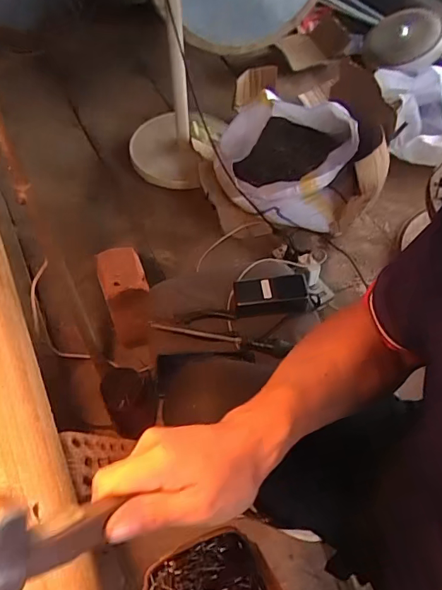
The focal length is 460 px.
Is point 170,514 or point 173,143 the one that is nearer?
point 170,514

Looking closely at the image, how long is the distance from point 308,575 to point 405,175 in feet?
3.211

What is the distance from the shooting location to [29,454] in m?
0.432

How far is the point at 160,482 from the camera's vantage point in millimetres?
315

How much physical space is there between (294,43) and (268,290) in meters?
1.130

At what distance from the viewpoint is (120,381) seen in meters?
0.859

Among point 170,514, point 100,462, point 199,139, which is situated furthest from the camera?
point 199,139

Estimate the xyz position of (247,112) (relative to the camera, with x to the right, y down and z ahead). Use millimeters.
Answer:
(74, -502, 1271)

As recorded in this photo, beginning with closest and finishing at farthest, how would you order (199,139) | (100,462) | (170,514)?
(170,514)
(100,462)
(199,139)

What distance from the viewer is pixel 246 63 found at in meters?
1.547

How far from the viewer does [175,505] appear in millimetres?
309

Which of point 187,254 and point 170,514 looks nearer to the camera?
point 170,514

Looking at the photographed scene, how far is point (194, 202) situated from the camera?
1.311 m

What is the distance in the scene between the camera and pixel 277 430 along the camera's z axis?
36.2 cm

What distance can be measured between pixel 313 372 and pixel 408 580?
208 millimetres

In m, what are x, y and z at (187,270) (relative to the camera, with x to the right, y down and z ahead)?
(-0.087, -0.064, 1.217)

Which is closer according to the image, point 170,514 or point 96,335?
point 170,514

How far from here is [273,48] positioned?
4.935 ft

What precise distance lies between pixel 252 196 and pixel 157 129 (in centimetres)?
50.6

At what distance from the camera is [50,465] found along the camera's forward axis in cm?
45.6

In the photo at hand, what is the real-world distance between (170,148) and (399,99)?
0.646 metres

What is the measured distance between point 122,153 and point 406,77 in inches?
34.61

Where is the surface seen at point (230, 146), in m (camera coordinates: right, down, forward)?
(0.025, -0.402, 1.252)
